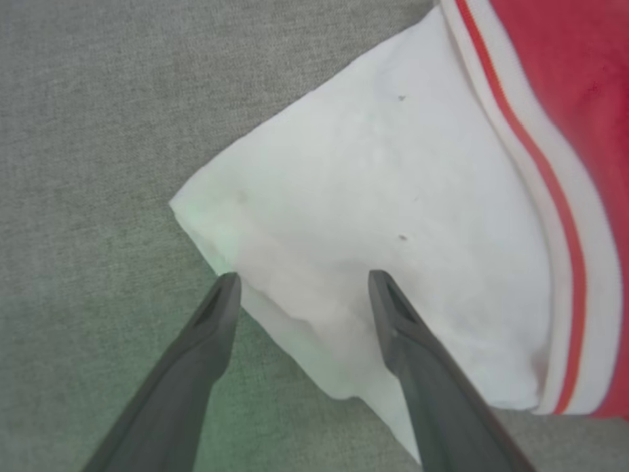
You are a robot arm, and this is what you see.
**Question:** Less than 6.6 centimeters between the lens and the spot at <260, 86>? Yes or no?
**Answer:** No.

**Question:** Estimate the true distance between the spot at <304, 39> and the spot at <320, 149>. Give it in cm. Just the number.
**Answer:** 5.1

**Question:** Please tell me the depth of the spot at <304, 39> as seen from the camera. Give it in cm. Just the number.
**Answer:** 12.6

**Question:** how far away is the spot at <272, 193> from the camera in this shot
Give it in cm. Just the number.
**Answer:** 11.3

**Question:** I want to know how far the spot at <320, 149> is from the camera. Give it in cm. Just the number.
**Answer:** 11.2

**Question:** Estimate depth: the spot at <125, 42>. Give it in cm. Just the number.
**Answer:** 12.6

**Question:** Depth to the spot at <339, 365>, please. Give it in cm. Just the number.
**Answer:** 11.1

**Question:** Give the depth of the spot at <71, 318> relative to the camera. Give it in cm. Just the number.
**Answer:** 11.3

